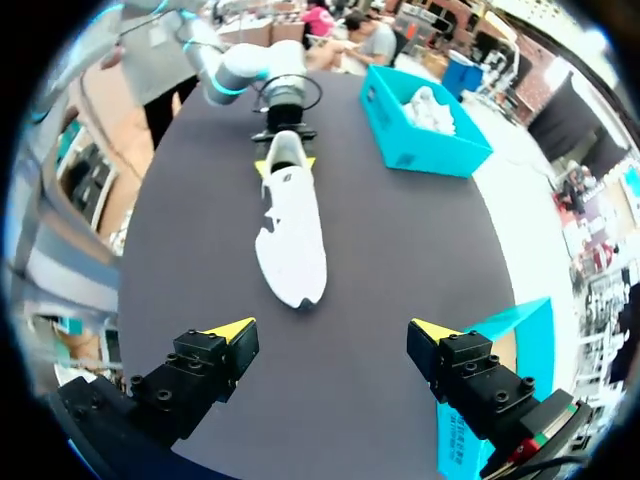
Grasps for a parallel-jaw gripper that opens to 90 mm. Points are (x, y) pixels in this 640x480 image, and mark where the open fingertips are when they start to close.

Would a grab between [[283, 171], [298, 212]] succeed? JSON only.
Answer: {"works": false, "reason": "too_narrow"}

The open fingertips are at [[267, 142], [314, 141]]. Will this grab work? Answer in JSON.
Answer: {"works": false, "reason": "off_balance"}

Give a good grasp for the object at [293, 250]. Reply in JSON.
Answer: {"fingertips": [[265, 203], [321, 202]]}

